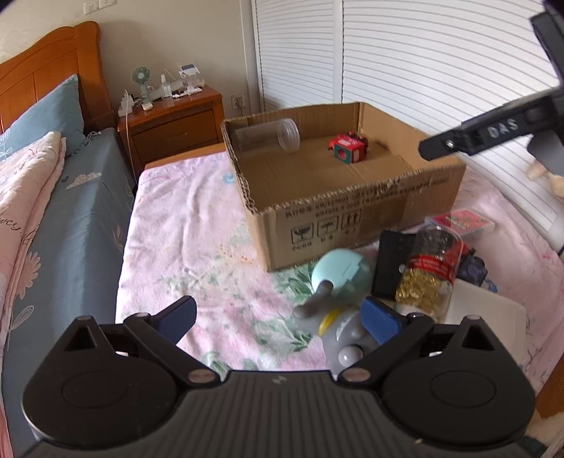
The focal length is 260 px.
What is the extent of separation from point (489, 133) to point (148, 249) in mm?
342

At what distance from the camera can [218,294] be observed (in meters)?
0.239

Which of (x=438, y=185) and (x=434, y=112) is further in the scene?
(x=434, y=112)

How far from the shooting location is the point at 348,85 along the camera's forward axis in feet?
2.402

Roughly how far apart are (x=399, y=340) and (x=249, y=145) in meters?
0.343

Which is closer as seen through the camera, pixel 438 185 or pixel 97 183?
pixel 438 185

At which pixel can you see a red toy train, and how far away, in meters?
[349, 147], 0.340 meters

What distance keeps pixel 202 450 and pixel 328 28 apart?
1009 millimetres

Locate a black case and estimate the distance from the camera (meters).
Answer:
(391, 261), 0.229 meters

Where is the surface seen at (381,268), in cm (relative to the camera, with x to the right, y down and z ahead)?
(9.5, 2.9, 22.9)

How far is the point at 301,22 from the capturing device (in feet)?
2.588

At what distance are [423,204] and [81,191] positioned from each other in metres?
0.799

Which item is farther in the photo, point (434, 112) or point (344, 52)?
point (344, 52)

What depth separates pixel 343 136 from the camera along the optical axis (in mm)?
365

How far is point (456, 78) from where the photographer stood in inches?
15.76

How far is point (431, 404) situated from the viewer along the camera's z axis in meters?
0.043

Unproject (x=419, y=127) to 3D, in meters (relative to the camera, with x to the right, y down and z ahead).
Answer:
(0.370, -0.286, 0.570)

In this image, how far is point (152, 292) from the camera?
0.242 meters

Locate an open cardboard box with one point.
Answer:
(338, 208)

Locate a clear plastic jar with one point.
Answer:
[268, 135]

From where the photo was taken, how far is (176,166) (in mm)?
418

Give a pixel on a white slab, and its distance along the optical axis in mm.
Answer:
[486, 310], 155 mm

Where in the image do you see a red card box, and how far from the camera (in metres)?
(462, 220), 0.257 metres
